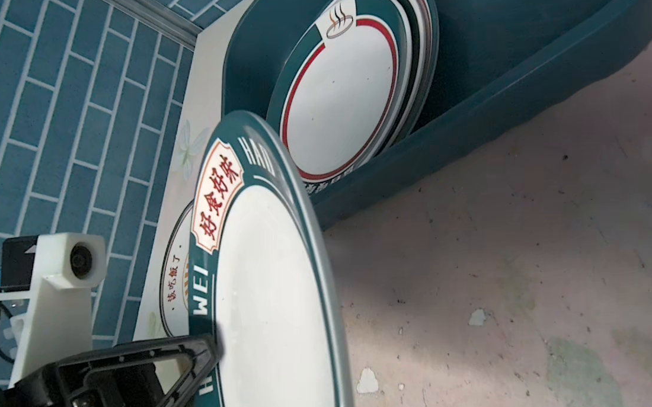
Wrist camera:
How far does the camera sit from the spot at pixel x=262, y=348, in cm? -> Around 17 centimeters
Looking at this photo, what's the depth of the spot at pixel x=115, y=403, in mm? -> Around 202 millimeters
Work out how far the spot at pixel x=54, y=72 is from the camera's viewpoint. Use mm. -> Around 651 millimeters
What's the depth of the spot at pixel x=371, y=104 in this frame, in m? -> Around 0.33 meters
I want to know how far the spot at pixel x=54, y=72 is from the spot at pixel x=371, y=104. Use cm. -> Around 57 centimeters
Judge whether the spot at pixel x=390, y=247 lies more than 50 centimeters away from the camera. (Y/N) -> N
